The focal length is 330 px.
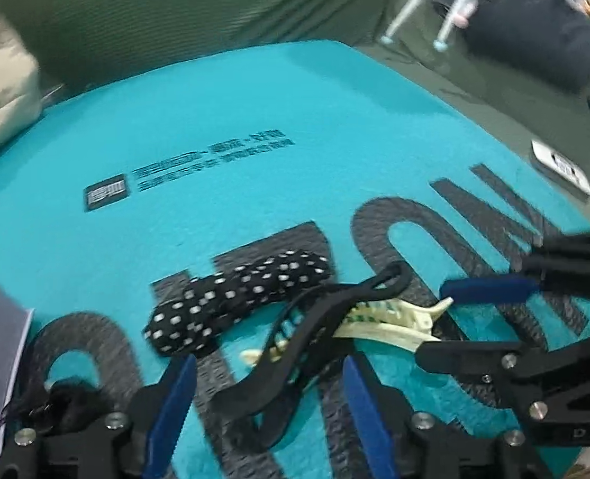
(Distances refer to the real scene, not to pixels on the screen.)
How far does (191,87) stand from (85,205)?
0.23m

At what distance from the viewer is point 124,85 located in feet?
1.31

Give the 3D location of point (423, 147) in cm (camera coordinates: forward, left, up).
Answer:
(29.3, -12.6, 9.1)

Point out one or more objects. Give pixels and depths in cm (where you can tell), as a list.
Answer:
- polka-dot scrunchie (239, 296): 15.3 cm
- black hair clip (308, 333): 11.6 cm
- black hair tie (65, 404)

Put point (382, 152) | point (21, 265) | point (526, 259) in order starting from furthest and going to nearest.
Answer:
point (382, 152), point (21, 265), point (526, 259)

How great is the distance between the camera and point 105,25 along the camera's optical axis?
14.45 inches

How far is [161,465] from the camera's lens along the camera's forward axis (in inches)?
2.49

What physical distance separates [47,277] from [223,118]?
22.6cm

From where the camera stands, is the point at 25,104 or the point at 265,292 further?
the point at 25,104

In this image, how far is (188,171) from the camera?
0.825 ft

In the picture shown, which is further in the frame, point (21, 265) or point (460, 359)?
point (21, 265)

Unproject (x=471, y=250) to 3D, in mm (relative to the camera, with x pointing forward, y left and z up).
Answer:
(209, -126, -5)

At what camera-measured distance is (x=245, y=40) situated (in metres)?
0.52

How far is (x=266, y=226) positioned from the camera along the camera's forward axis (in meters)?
0.21

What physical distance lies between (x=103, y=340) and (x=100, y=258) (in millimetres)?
62

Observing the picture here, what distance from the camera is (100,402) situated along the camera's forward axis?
11.9 centimetres

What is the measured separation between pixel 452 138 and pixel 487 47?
295 mm

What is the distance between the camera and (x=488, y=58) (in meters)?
0.44
